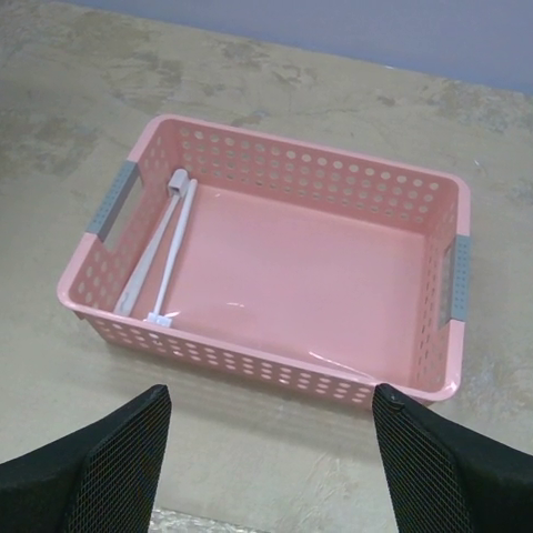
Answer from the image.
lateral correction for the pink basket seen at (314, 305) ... 0.038 m right.
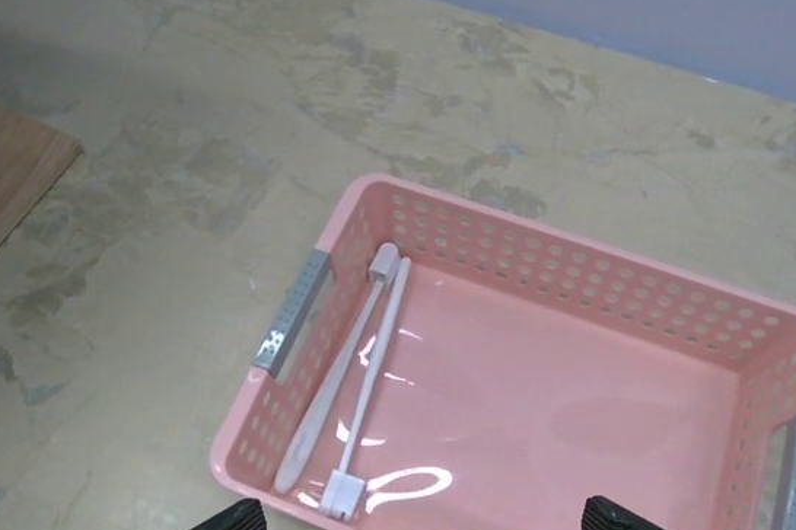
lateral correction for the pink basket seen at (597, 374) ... 0.117 m right.
